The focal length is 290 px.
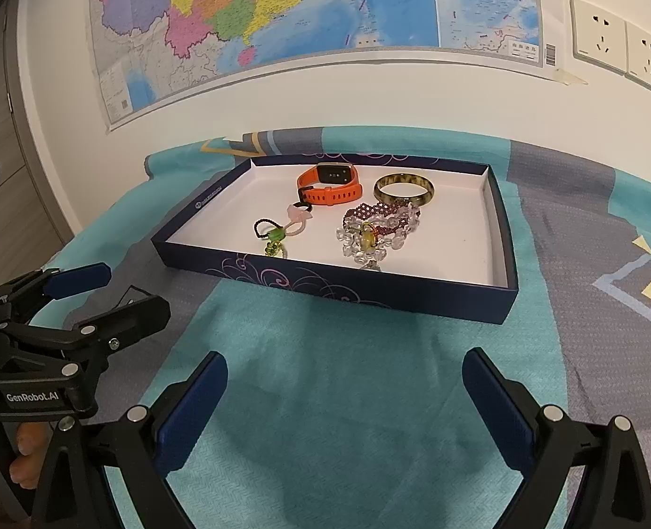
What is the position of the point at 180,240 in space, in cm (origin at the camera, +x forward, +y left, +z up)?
(26.3, 14.6, 2.5)

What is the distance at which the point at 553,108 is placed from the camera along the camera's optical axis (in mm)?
236

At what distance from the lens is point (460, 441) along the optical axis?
107 millimetres

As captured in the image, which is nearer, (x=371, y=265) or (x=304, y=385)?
(x=304, y=385)

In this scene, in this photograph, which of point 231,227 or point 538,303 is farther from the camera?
point 231,227

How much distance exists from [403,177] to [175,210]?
291 mm

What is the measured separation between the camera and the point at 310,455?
11.6 cm

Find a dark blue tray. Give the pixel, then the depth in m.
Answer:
[341,284], 0.177 m

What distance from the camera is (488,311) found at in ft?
0.485

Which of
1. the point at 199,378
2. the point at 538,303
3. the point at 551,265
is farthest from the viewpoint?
the point at 551,265

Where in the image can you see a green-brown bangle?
(403,190)

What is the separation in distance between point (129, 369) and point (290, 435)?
13.4 cm

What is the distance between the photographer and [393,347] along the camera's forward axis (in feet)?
0.513

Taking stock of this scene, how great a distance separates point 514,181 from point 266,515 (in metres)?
0.409

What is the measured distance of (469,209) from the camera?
247mm

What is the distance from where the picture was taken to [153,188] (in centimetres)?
45.6

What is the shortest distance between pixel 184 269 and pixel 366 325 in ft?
0.568

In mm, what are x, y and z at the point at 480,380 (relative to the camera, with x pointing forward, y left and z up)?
(87, -55, -42)

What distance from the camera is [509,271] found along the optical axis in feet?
0.494

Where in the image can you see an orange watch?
(329, 185)
